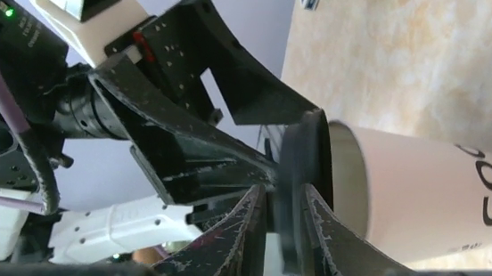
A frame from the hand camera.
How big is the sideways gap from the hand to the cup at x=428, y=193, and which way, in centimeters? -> right: 7.1 cm
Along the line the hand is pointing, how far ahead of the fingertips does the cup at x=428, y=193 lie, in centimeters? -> about 2.2 cm
